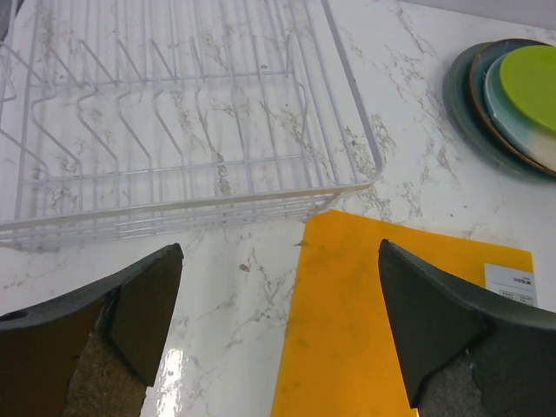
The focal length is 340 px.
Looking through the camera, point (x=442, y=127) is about 0.424 meters away.
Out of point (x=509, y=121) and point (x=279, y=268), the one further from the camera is point (x=509, y=121).
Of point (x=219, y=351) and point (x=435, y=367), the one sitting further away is point (x=219, y=351).
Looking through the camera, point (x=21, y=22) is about 0.390 meters away.
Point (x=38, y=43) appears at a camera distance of 0.383 meters.
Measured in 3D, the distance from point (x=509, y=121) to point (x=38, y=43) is 0.545 meters.
